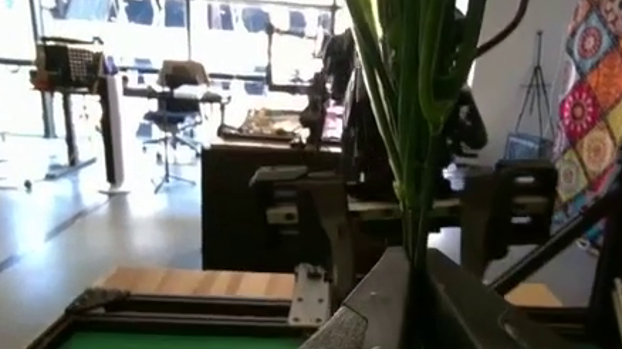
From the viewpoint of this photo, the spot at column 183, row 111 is 3.767 m away.
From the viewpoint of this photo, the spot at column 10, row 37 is 4.131 m away.
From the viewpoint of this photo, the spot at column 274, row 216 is 0.293 m away.
